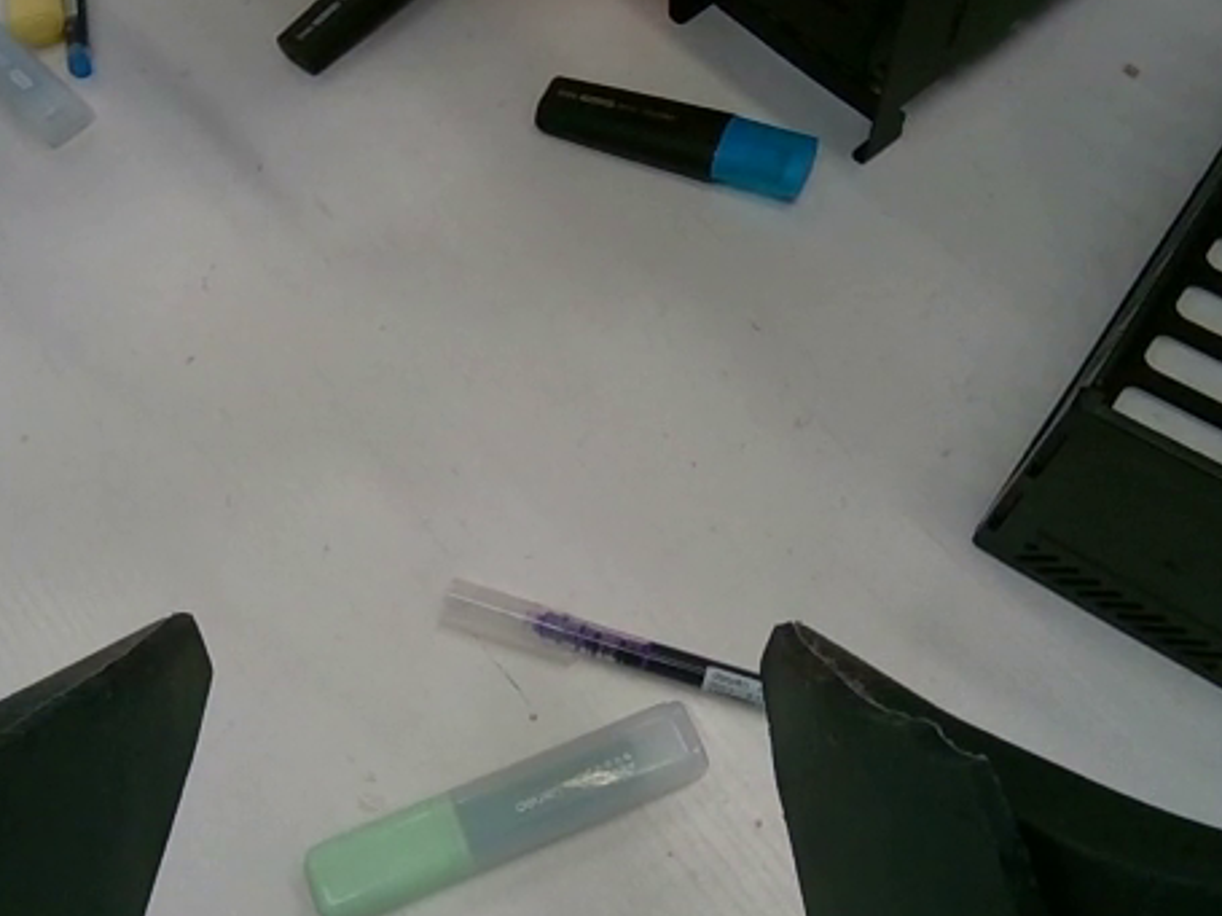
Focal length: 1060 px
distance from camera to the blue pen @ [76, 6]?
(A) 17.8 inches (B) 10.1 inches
(A) 17.8 inches
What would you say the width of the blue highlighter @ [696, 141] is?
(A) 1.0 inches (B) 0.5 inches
(A) 1.0 inches
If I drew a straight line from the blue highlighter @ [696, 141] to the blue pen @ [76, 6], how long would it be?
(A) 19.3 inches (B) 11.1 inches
(B) 11.1 inches
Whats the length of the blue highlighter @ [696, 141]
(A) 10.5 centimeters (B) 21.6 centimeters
(A) 10.5 centimeters
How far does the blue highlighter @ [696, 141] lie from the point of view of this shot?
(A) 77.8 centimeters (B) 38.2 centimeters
(B) 38.2 centimeters
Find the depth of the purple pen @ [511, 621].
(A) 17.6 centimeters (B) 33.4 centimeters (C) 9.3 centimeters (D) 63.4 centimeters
(B) 33.4 centimeters
